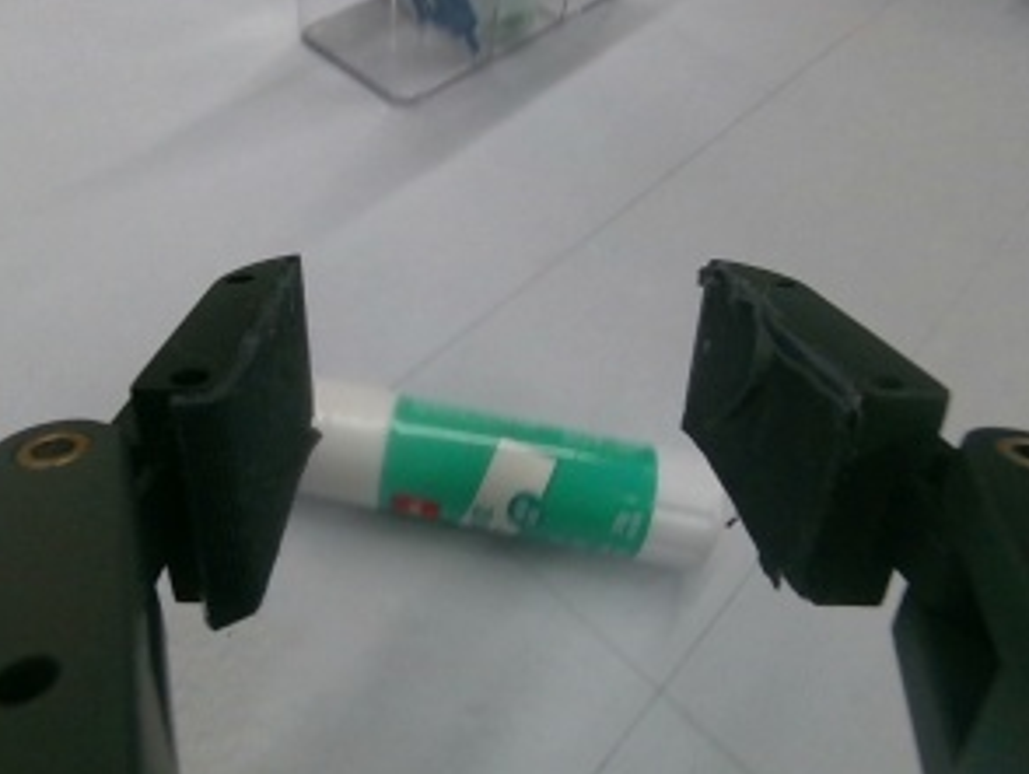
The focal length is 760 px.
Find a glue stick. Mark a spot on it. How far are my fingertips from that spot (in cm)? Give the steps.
Where the fingertips would meet: at (485, 356), depth: about 10.8 cm
Glue stick: at (421, 460), depth: about 15.6 cm
Ahead = object depth - fingertip depth = 15.6 - 10.8 = 4.8 cm
Right of the fingertips: about -1.1 cm
Down from the fingertips: about 1.9 cm
Straight-line distance = sqrt(ahead^2 + right^2 + down^2) = sqrt(4.8^2 + (-1.1)^2 + 1.9^2) = 5.3 cm
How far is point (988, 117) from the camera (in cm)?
28.2
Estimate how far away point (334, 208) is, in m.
0.227
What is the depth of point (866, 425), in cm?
7.9
